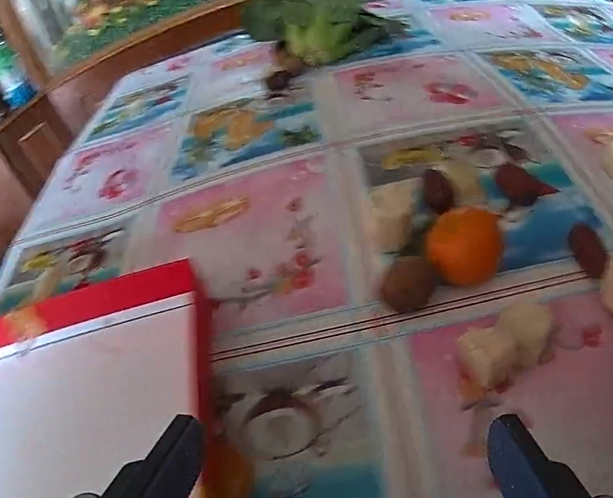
### Distance of the point at column 444, row 303 from the lens, in centimeters?
16.7 centimetres

### does the camera sit more than 16 centimetres from the point at column 63, row 169
(yes/no)
Yes

### Along the viewing direction, how far away is the point at column 362, row 321, in centimeters?
17.2 centimetres

### Tell me if the point at column 39, row 318 is beyond 40 centimetres from the camera. (yes/no)
No

### So how far away from us is the point at column 341, row 156 in this picture, in centimeters?
25.9 centimetres

### The point at column 195, row 201 is how far from the camera, in centimeters?
26.8 centimetres

### Could you tell me how far apart the point at column 341, row 156 and the point at column 444, row 303 really are, in centimeters?
12.8 centimetres

### Depth reading at the point at column 246, row 432, in centimeters?
15.0 centimetres

